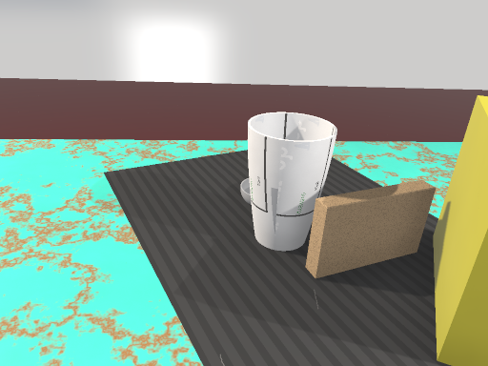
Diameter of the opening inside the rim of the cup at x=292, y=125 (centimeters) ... 8
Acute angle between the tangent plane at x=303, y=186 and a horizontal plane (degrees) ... 84
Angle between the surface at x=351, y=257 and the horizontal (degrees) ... 90
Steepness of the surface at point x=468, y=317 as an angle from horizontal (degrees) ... 90
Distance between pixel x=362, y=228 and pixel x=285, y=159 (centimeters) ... 9
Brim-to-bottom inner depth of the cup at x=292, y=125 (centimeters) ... 12
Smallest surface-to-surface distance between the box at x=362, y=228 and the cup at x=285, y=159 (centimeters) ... 2
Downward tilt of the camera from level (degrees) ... 27
